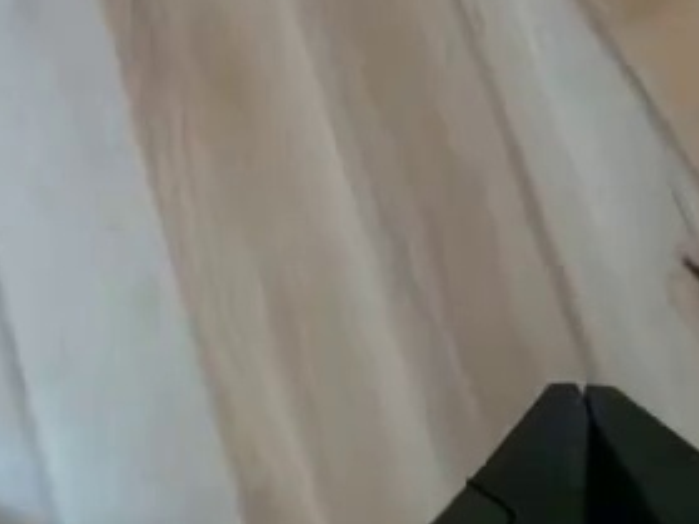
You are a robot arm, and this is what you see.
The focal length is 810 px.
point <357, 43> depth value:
17 centimetres
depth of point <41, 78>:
20 centimetres
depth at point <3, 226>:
20 centimetres
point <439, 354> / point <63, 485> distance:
9 centimetres
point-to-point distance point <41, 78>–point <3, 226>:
4 centimetres
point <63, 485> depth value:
19 centimetres
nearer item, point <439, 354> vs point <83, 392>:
Point <439, 354>
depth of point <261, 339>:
17 centimetres
